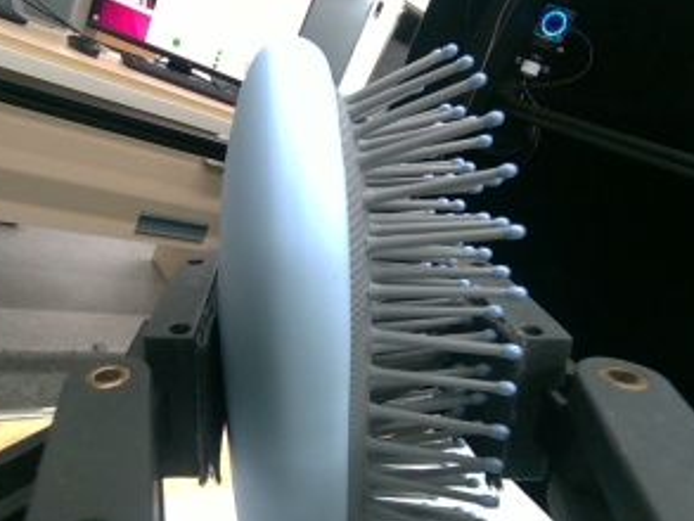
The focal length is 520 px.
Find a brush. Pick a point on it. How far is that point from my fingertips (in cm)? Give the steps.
Where the fingertips would meet: pixel (321, 294), depth ≈ 11.4 cm
Brush: pixel (330, 197), depth ≈ 7.4 cm
Forward = object depth - fingertip depth = 7.4 - 11.4 = -4.0 cm
Right of the fingertips ≈ -0.2 cm
Down from the fingertips ≈ -1.6 cm
Straight-line distance = sqrt(forward^2 + right^2 + down^2) = sqrt((-4.0)^2 + (-0.2)^2 + (-1.6)^2) = 4.3 cm
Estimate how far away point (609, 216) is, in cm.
111.1
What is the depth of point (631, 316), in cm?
106.4
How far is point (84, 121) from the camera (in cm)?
87.0
